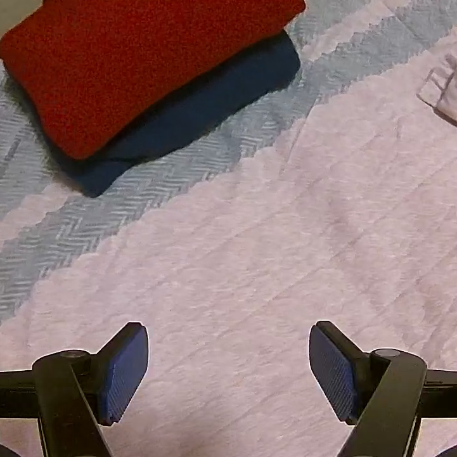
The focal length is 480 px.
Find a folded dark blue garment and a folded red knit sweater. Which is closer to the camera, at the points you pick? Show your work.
Folded dark blue garment: pixel (187, 122), depth ≈ 49.8 cm
Folded red knit sweater: pixel (142, 32), depth ≈ 44.3 cm
Compare the depths: 44.3 < 49.8
Answer: folded red knit sweater
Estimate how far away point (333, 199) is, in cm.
46.7
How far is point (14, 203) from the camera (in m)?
0.495
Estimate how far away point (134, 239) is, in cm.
46.4
